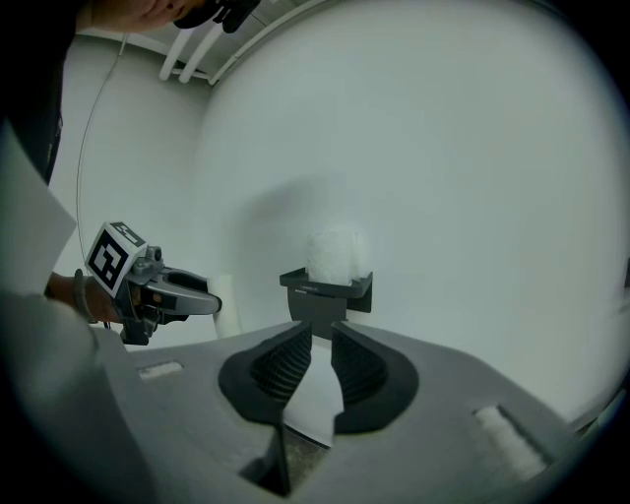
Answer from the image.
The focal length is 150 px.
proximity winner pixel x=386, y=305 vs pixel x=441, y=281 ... Pixel x=441, y=281.
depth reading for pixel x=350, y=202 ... 31.9 cm.
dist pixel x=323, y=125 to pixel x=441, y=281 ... 46.4 cm.
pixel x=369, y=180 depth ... 29.4 cm.
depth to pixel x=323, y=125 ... 33.4 cm.
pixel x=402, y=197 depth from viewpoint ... 26.5 cm.
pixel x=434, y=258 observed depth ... 24.2 cm.
